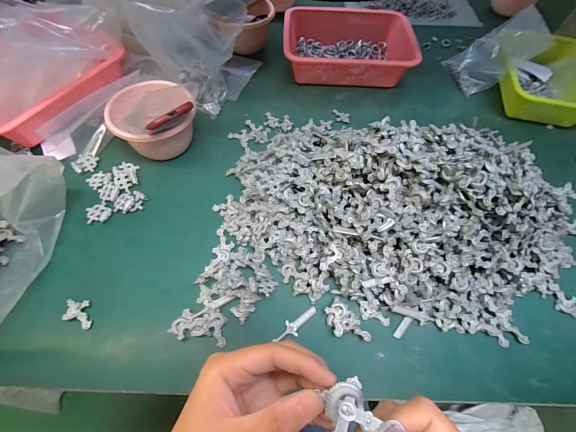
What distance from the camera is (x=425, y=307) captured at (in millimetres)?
405

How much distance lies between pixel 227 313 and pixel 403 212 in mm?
285

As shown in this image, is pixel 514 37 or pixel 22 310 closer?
pixel 22 310

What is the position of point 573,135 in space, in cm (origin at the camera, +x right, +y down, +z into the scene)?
(64.4, -18.1, 64.5)

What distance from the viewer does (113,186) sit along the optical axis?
1.626 feet

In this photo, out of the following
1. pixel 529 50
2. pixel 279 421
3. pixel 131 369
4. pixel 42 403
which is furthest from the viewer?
pixel 42 403

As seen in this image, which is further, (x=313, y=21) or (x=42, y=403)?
(x=42, y=403)

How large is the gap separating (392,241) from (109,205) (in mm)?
466

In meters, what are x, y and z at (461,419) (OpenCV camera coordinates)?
(0.397, 0.466, 0.636)

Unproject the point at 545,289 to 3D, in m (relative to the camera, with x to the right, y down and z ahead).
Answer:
(0.396, 0.114, 0.434)

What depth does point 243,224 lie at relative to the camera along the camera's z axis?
454mm

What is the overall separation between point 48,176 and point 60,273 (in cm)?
14.7

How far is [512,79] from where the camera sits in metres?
0.634

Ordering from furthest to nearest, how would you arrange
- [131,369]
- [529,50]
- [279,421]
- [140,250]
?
[529,50] > [140,250] > [131,369] > [279,421]

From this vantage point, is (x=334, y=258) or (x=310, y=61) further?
(x=310, y=61)

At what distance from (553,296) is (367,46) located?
69.0cm

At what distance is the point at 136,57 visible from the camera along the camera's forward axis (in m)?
0.644

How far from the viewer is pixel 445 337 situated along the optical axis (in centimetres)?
39.6

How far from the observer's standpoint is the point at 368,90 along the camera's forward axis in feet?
2.249

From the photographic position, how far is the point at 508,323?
39.4cm

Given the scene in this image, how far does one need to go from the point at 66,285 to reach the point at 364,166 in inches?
18.45

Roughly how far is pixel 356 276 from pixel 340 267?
0.96 inches

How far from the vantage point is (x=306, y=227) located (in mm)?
435
